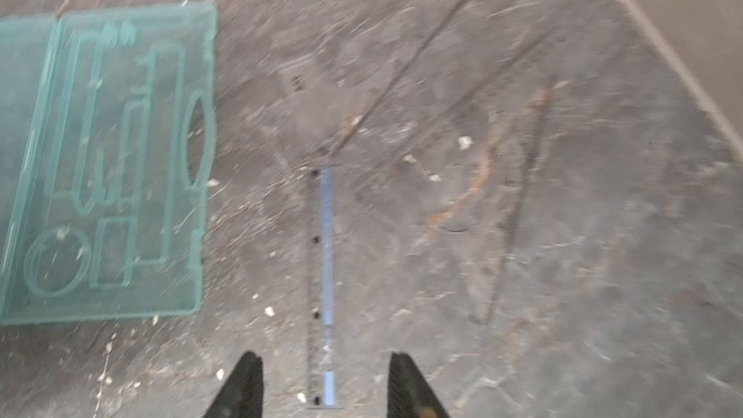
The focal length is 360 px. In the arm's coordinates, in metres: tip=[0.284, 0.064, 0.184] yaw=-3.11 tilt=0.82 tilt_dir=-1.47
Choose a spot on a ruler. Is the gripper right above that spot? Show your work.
Ruler: at (322, 398)
Where the gripper would land: (348, 330)
Gap right in the picture ≈ -0.018 m
Gap up in the picture ≈ -0.040 m
Picture right, in the arm's axes = (cos(yaw), sin(yaw)) = (cos(-3.11), sin(-3.11)) = (-1.000, -0.032)
Picture up, in the arm's axes = (-sin(yaw), cos(yaw)) = (0.032, -1.000)
Move = gap right × picture right + gap up × picture up = -0.018 × (-1.000, -0.032) + (-0.040) × (0.032, -1.000) = (0.017, 0.041) m
New position = tip + move = (0.284, 0.064) + (0.017, 0.041) = (0.301, 0.105) m
Distance to move = √(0.017² + 0.041²) = 0.044 m
Lined up (within 0.02 m)? 0.044 ≥ 0.02, so no
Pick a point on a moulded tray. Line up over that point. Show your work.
Moulded tray: at (26, 191)
Where the gripper would land: (348, 330)
Gap right in the picture ≈ -0.266 m
Gap up in the picture ≈ 0.094 m
Picture right, in the arm's axes = (cos(yaw), sin(yaw)) = (cos(-3.11), sin(-3.11)) = (-1.000, -0.032)
Picture up, in the arm's axes = (-sin(yaw), cos(yaw)) = (0.032, -1.000)
Move = gap right × picture right + gap up × picture up = -0.266 × (-1.000, -0.032) + 0.094 × (0.032, -1.000) = (0.269, -0.085) m
New position = tip + move = (0.284, 0.064) + (0.269, -0.085) = (0.553, -0.021) m
Distance to move = √(0.269² + (-0.085)²) = 0.282 m
Lined up before the move (within 0.02 m)? 0.282 ≥ 0.02, so no
